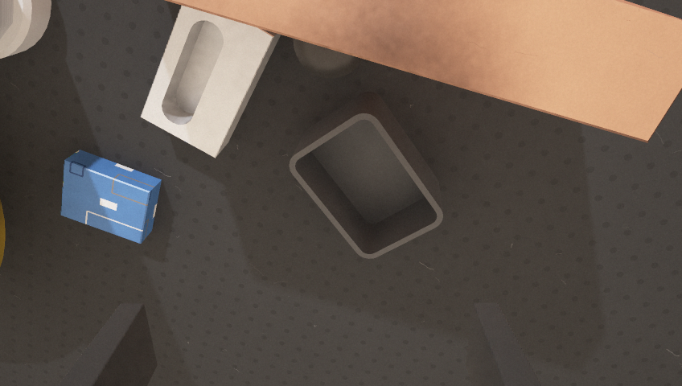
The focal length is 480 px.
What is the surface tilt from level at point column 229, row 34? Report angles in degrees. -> 0 degrees.
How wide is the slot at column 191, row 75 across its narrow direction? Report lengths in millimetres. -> 19 mm.
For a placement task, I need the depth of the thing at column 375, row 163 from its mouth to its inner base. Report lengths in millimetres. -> 35 mm.
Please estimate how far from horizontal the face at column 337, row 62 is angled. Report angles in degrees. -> 29 degrees.
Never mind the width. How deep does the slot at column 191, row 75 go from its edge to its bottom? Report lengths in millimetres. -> 20 mm.
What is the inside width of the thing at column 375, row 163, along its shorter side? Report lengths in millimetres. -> 53 mm.
